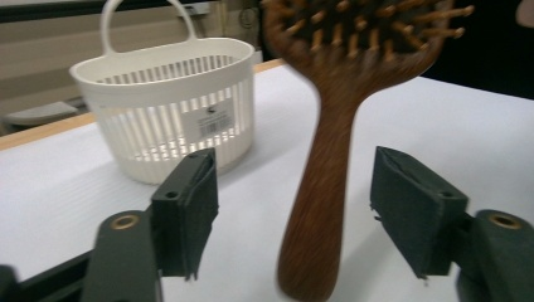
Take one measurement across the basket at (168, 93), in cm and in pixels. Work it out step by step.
Actual size ≈ 14.0 cm
Edge pixels: (81, 91), (252, 91)
Size in pixels = 252 − 81 = 171 px
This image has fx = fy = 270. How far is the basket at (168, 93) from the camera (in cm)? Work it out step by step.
Distance from the camera = focal length × actual size ÷ size in pixels = 270 × 14.0 ÷ 171 = 22.1 cm
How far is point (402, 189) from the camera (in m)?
0.080
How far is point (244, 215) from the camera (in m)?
0.223
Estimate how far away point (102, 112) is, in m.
0.216
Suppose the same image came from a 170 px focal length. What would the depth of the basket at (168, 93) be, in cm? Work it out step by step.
Distance from the camera = focal length × actual size ÷ size in pixels = 170 × 14.0 ÷ 171 = 13.9 cm
